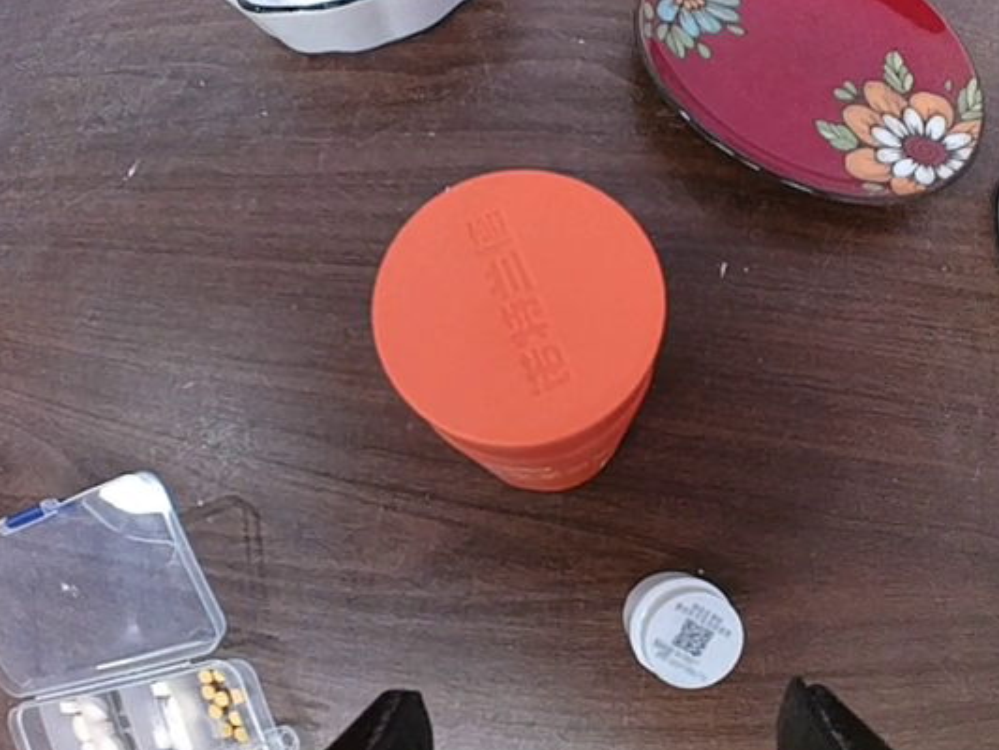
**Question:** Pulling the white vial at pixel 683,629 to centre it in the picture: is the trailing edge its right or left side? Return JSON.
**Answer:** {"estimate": "right"}

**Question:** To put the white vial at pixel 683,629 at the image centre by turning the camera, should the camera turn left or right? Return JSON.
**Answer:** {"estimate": "right"}

